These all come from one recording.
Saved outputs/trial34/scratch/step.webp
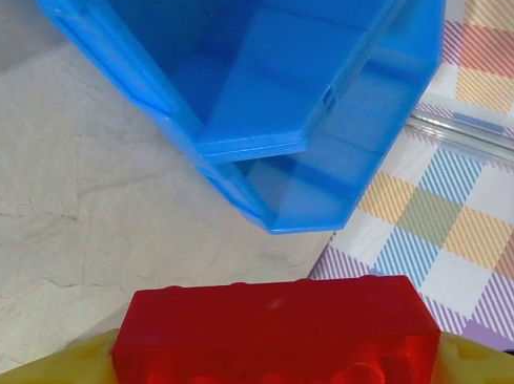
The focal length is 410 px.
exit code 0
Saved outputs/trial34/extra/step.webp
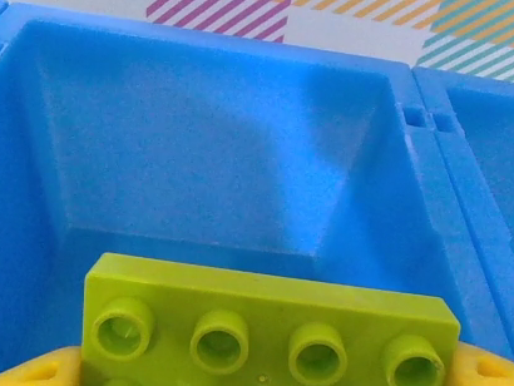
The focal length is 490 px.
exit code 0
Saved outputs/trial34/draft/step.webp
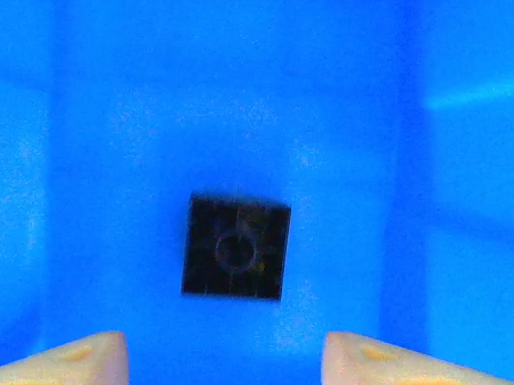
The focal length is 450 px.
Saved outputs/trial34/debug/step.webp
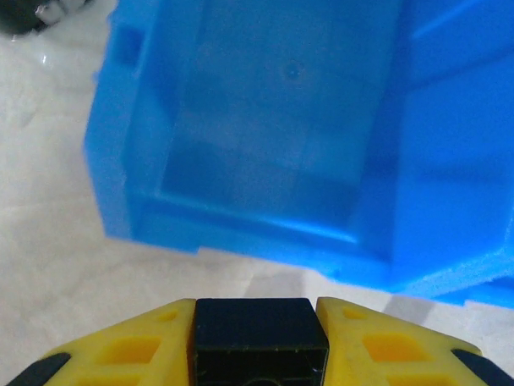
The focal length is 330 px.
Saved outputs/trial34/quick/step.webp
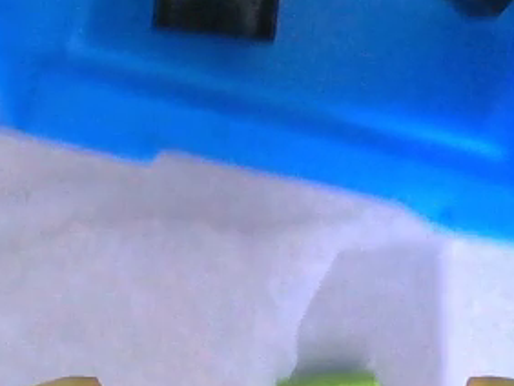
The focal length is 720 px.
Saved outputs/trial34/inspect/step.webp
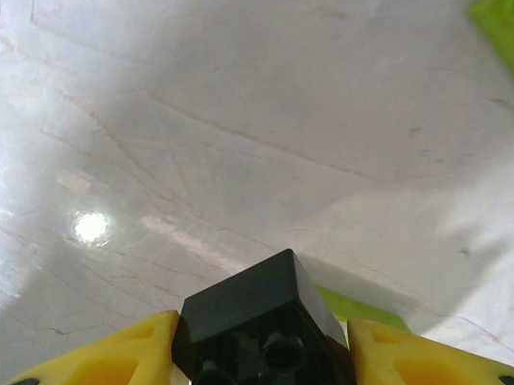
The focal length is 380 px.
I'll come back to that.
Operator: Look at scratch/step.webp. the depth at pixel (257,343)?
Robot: Pixel (257,343) has a depth from the camera of 3.1 in.
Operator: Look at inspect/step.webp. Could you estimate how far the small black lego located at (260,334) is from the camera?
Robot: Measured from the camera, the small black lego located at (260,334) is 2.9 in away.
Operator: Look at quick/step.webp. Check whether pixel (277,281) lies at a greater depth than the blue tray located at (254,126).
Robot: Yes.
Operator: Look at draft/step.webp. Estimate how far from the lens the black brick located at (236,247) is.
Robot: From the look of it, the black brick located at (236,247) is 5.5 in from the camera.
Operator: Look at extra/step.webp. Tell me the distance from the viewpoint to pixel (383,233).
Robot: The camera is separated from pixel (383,233) by 6.7 in.
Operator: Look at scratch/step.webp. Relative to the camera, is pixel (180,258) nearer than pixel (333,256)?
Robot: Yes.
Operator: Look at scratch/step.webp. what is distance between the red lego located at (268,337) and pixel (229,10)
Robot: As the crow flies, the red lego located at (268,337) to pixel (229,10) is 10.6 in.
